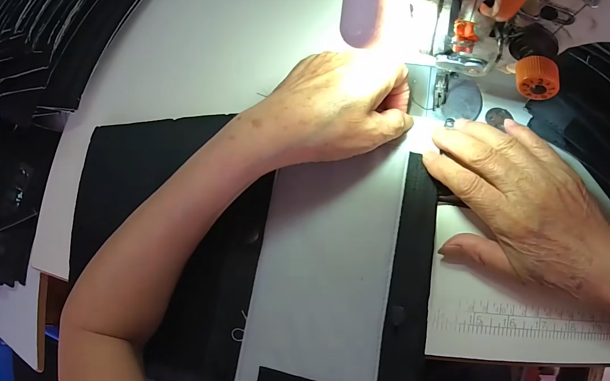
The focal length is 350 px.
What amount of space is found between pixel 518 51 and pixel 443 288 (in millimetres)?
158

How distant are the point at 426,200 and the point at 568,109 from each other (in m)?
0.134

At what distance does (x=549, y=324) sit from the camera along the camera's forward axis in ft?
0.607

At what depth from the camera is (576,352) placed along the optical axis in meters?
0.171

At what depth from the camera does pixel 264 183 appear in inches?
9.72

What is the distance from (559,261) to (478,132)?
0.106 m

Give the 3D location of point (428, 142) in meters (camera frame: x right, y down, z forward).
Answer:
(0.087, -0.036, 0.241)

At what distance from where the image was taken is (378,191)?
23.0cm

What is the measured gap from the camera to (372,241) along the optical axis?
219mm

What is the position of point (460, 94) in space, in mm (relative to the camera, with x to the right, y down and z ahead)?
(120, -82, 256)

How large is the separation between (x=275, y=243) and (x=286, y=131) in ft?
0.270

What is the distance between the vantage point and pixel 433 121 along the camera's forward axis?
251 mm

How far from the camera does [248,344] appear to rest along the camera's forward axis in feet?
0.697

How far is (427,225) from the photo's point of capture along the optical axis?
221 millimetres

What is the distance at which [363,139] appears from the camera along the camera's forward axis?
205mm

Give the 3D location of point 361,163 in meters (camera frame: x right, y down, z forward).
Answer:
(0.039, -0.019, 0.240)

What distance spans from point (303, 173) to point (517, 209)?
0.471ft
